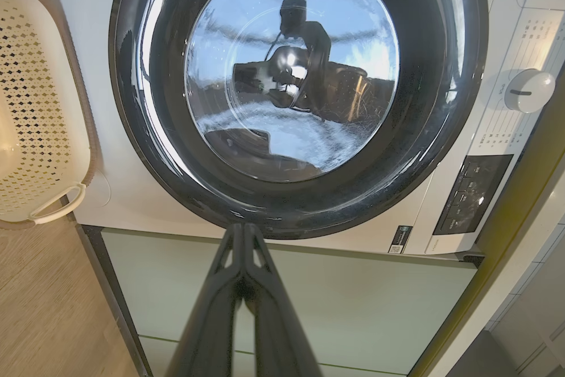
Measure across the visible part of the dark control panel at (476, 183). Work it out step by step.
Actual size ≈ 14.8 cm
Edges: (452, 234), (490, 155)
Size in pixels = √((490 − 452)² + (234 − 155)²) = 88 px
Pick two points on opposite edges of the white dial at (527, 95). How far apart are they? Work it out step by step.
Actual size ≈ 5.7 cm
Edges: (522, 112), (536, 69)
Size in pixels = √((536 − 522)² + (112 − 69)²) = 45 px
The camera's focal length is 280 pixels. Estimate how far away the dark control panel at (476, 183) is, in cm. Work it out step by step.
Depth = focal length × actual size ÷ size in pixels = 280 × 14.8 ÷ 88 = 47.1 cm
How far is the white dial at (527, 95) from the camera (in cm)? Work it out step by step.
Depth = focal length × actual size ÷ size in pixels = 280 × 5.7 ÷ 45 = 35.5 cm
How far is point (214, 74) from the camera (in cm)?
42.7
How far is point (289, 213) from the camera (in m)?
0.461
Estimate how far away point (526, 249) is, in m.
0.450
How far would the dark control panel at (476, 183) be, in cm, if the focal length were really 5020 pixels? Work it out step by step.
Depth = focal length × actual size ÷ size in pixels = 5020 × 14.8 ÷ 88 = 844.3 cm
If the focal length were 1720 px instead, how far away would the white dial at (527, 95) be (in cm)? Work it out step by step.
Depth = focal length × actual size ÷ size in pixels = 1720 × 5.7 ÷ 45 = 217.9 cm
